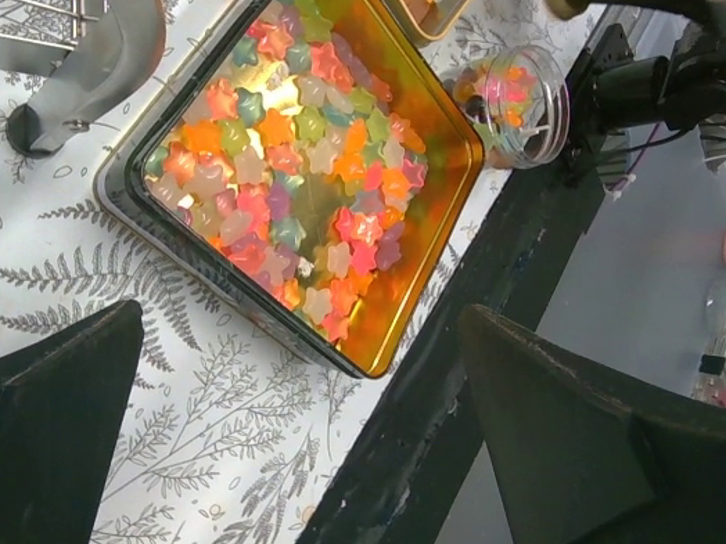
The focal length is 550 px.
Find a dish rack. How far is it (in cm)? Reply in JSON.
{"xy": [99, 47], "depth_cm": 14.2}
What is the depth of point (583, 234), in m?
0.542
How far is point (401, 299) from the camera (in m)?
0.318
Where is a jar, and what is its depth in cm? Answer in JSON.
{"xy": [511, 93], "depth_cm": 37.6}
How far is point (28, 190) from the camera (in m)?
0.233
